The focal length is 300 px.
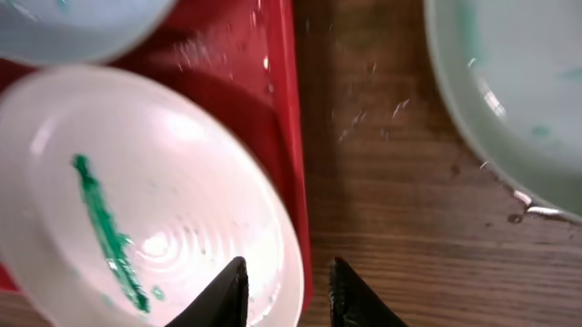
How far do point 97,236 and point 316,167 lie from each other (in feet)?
0.462

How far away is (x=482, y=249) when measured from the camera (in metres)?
0.139

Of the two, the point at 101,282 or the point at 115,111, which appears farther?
the point at 101,282

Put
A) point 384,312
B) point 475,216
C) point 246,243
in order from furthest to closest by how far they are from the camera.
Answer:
point 246,243 → point 475,216 → point 384,312

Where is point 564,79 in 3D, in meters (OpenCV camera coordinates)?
(0.095, -0.028, 0.100)

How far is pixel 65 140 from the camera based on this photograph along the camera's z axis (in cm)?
15.2

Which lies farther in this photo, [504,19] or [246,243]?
[246,243]

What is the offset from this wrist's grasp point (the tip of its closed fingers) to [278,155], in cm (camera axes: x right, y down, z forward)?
(-0.4, -3.8, 4.5)

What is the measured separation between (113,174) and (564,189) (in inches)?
8.00

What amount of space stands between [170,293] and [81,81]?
0.127 metres

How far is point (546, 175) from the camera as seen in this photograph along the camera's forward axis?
112mm

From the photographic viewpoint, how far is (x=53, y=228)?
179 mm

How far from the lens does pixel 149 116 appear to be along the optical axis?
0.445 feet

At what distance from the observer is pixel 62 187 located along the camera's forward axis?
0.551 ft

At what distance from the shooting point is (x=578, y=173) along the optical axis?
0.110 meters

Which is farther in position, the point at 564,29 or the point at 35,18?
the point at 35,18

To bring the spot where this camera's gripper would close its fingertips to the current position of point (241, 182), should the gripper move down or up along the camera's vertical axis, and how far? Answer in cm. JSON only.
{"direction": "up", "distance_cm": 2.5}

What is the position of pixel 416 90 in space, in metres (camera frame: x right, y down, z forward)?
(0.051, -0.029, 0.117)

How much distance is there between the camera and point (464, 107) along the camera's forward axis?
115 millimetres

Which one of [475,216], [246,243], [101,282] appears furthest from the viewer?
[101,282]

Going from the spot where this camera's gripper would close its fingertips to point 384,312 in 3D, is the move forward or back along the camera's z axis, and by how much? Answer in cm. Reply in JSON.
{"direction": "back", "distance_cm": 3.4}

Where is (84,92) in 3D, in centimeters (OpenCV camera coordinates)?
(-9.4, -3.2, 13.4)

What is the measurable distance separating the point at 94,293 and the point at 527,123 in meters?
0.247

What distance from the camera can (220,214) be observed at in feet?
0.498

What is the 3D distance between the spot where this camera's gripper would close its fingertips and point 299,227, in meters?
0.044

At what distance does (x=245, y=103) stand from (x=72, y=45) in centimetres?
8.1

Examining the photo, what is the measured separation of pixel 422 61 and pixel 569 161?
66mm
